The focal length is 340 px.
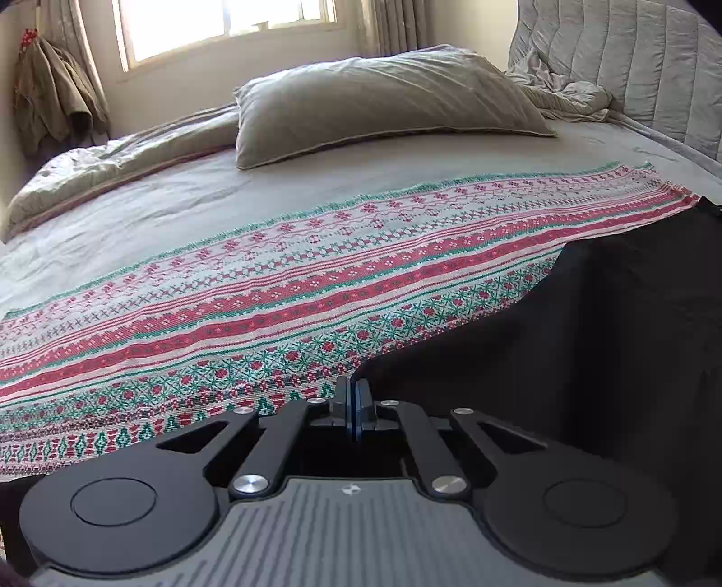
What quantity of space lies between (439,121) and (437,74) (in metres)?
0.119

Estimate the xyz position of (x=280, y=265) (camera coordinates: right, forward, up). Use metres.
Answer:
(-0.059, 0.266, 0.036)

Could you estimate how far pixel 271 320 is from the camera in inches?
8.61

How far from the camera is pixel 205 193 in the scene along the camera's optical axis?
428mm

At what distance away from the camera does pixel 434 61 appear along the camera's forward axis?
560mm

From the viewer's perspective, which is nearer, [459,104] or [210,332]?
[210,332]

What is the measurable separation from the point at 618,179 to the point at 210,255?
611mm

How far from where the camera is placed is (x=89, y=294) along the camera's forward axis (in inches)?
10.61

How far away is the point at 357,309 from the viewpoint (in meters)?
0.219

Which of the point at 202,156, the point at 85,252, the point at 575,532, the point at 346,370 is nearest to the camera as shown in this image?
the point at 575,532

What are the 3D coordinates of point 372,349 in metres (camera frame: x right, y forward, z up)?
(0.011, 0.193, -0.022)

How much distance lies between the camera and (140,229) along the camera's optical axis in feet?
1.227

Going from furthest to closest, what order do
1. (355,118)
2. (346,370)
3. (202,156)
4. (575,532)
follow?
(202,156) → (355,118) → (346,370) → (575,532)

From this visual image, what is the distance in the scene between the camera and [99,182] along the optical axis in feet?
1.898

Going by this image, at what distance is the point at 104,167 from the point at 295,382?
2.675 ft

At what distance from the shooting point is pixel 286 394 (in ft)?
0.570

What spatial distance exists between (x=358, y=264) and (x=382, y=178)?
0.188m

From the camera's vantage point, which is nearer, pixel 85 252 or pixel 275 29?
pixel 85 252

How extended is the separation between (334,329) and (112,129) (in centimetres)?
213.0

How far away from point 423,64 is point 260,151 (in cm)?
39.5

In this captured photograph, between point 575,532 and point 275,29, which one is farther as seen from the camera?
point 275,29

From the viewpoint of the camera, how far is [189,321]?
0.223 m

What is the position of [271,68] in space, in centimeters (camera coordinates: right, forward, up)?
(-49.1, 158.5, 144.0)
